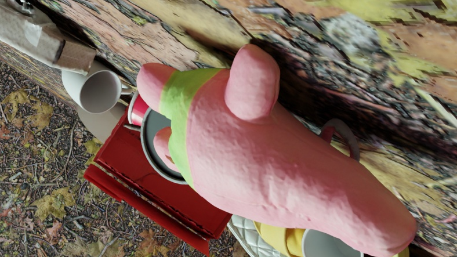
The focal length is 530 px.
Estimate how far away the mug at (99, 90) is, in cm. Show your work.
Endpoints: (63, 70), (100, 113)
Physical span ≈ 8.9 cm
Span in the image = sqrt((100 - 63)^2 + (113 - 70)^2) = 57 px
Distance from the camera = focal length * physical span / span in the image = 530 * 8.9 / 57 = 82.8 cm
